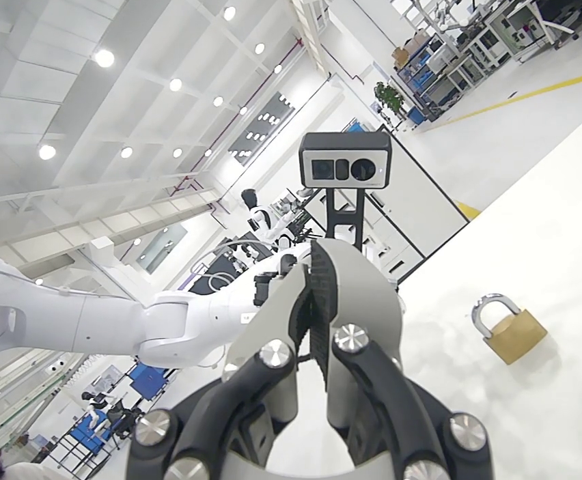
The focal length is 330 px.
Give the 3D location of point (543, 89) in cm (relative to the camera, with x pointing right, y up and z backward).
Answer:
(240.8, 144.0, -304.4)

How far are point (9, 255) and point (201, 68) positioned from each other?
3662 mm

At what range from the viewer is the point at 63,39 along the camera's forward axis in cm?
293.9

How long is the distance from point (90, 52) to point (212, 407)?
421.8 cm

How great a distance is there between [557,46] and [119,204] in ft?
21.325

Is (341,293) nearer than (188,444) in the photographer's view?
No

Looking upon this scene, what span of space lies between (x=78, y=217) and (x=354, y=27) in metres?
5.046

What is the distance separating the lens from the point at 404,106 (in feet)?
19.407

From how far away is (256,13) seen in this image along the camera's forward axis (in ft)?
16.025

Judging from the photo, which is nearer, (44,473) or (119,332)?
(119,332)

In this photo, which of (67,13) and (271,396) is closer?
(271,396)

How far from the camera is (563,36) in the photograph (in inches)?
139.71

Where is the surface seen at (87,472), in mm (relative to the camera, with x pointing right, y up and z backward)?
(-2935, -3325, -4339)

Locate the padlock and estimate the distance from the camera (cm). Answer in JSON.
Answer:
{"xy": [514, 328], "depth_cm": 26.6}

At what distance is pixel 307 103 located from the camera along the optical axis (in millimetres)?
6006

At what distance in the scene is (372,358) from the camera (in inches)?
3.15

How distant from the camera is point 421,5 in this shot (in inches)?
203.84

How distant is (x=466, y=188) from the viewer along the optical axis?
273.8 centimetres
